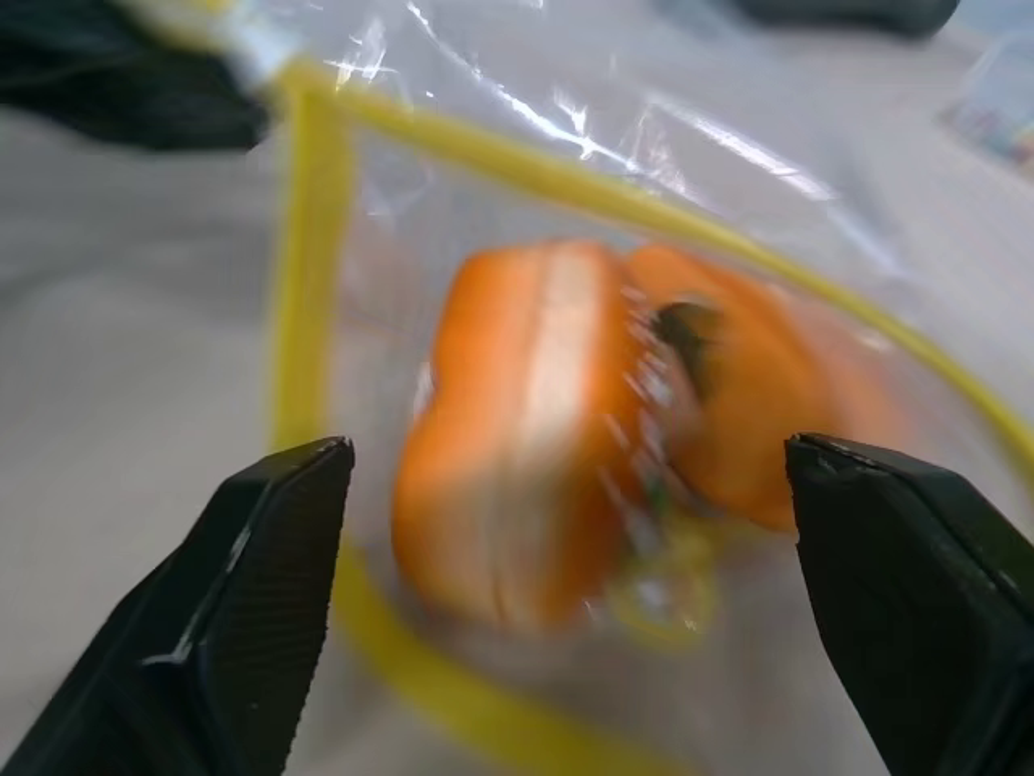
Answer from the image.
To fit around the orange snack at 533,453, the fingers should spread 4.1 centimetres.
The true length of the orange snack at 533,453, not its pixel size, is 7.1 centimetres.
